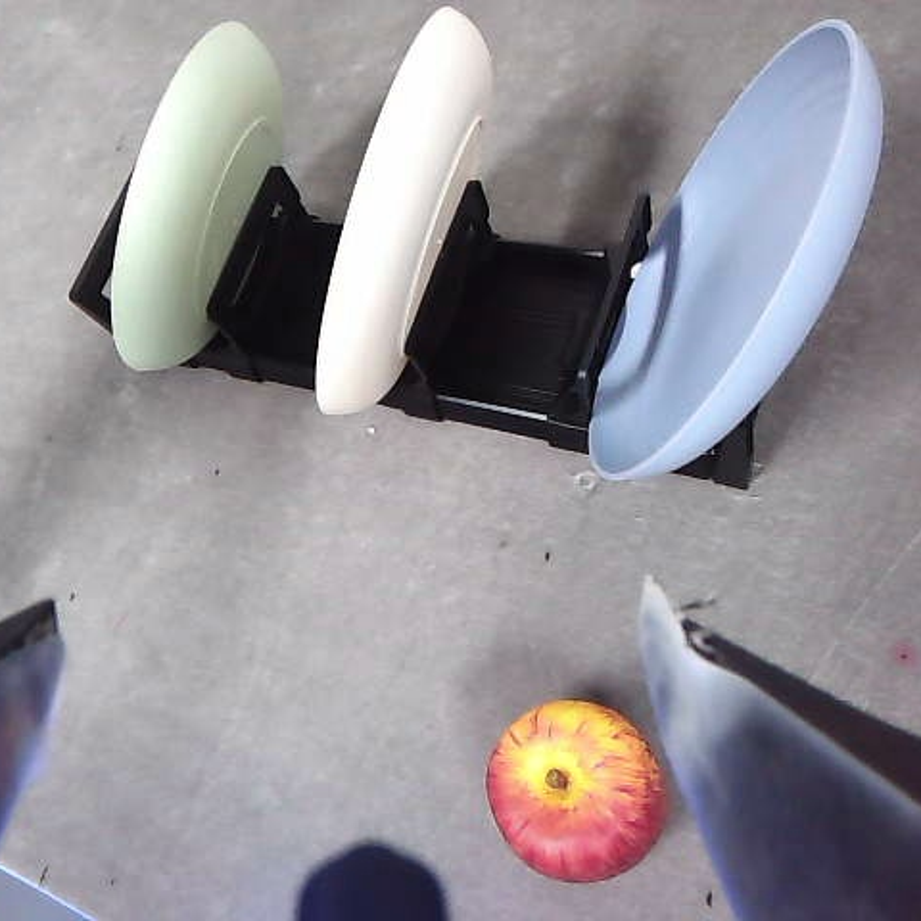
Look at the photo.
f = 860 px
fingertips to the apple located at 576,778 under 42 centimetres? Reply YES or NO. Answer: YES.
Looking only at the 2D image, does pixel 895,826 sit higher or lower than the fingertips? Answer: Lower.
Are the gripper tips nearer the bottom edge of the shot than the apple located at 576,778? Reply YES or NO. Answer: NO.
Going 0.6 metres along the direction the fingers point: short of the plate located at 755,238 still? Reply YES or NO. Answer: NO.
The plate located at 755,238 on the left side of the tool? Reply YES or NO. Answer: NO.
